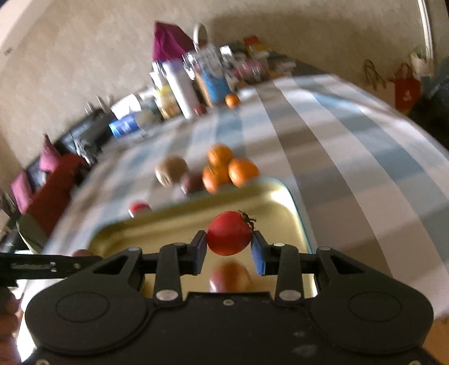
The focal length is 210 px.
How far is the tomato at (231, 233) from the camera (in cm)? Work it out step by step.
True size ≈ 2.8 cm
Edges: (212, 220), (247, 245)
Size in the image = √((247 - 212)² + (245 - 220)²) = 43 px
Distance from the camera = focal length · true size / size in the image = 210 · 2.8 / 43 = 13.7 cm
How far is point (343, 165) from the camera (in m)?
0.256
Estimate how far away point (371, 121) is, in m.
0.305
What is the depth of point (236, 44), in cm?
134.1
